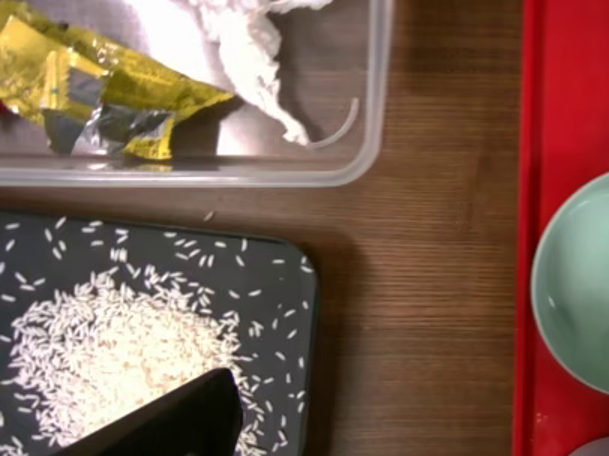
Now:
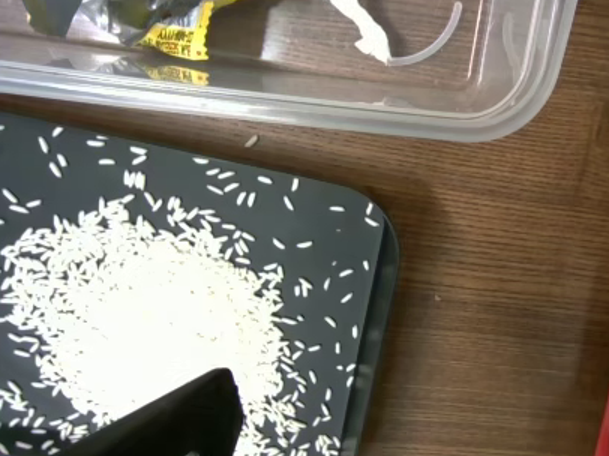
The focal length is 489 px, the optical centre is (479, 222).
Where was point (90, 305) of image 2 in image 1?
[82, 361]
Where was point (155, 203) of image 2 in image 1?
[135, 271]
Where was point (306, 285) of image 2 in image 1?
[258, 326]
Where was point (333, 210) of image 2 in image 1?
[275, 263]
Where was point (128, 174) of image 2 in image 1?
[114, 251]
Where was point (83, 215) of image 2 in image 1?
[78, 287]
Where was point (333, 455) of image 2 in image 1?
out of view
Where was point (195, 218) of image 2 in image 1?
[167, 280]
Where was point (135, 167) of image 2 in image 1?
[119, 244]
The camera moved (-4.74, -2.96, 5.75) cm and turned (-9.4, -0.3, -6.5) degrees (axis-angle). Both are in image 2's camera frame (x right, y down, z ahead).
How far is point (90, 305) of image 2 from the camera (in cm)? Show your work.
Same point in image 1: (82, 361)
Lens distortion: too large to triangulate
Estimated depth ≈ 21.2 cm
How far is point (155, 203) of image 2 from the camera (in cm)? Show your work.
Same point in image 1: (135, 271)
Lens distortion: small
Without the rotation = (135, 271) rotated by (9.4, 0.3, 6.5) degrees = (139, 152)
Parallax in y = 152 - 203 = -51 px
Pixels from centre = 152 - 222 = -70 px
Depth = (focal length · move down - pixels from centre · move ahead) / parallax = (489 · (-2.96) - (-70) · 5.75) / (-51) = (-1447.44 - (-402.5)) / (-51) = -1044.94 / (-51) = 20.5 cm
